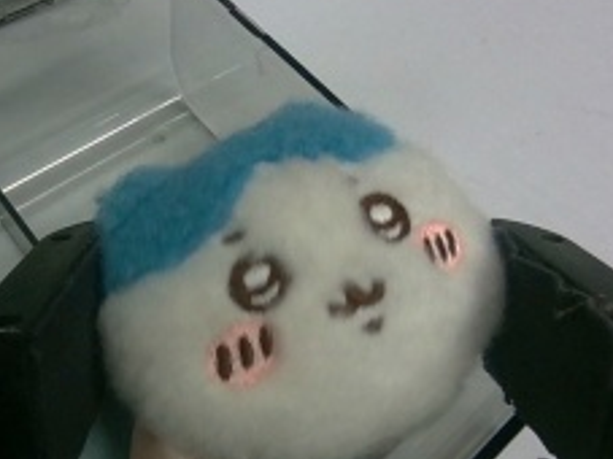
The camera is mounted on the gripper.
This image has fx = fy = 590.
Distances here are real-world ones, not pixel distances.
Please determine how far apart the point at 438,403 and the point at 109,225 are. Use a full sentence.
The straight-line distance between the point at 438,403 and the point at 109,225 is 4.9 cm.
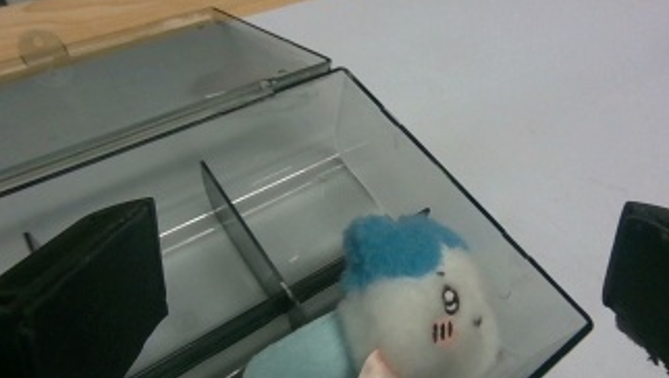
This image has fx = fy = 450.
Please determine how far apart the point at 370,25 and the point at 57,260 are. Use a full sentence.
The straight-line distance between the point at 370,25 and the point at 57,260 is 24.6 cm.
